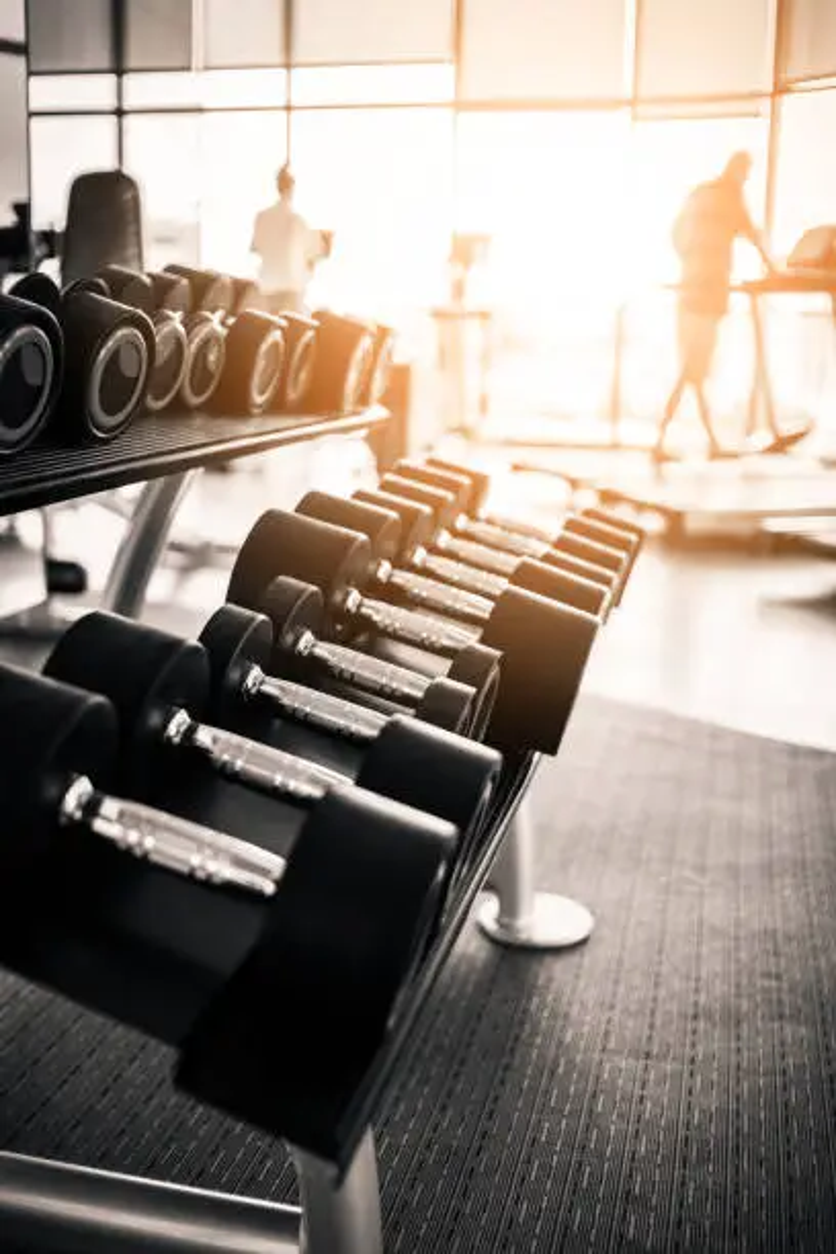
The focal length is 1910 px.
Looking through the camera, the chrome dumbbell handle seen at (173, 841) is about 1.1 m away.
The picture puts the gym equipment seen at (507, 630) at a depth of 1.4 m.
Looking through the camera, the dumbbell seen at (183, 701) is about 1.2 m away.
